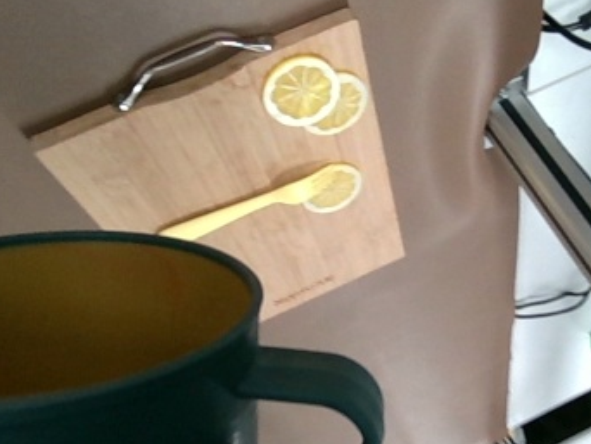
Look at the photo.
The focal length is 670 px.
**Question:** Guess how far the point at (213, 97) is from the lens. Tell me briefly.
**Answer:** The z-distance from the camera to the point at (213, 97) is 49.7 cm.

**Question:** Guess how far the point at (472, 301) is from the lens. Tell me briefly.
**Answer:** The z-distance from the camera to the point at (472, 301) is 94.1 cm.

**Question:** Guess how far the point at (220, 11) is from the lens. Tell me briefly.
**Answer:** The z-distance from the camera to the point at (220, 11) is 46.9 cm.

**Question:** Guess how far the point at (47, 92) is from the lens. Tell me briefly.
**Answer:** The z-distance from the camera to the point at (47, 92) is 47.3 cm.

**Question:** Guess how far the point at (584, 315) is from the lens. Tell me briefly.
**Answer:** The z-distance from the camera to the point at (584, 315) is 116.8 cm.

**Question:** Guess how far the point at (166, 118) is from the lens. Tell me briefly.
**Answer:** The z-distance from the camera to the point at (166, 118) is 49.8 cm.

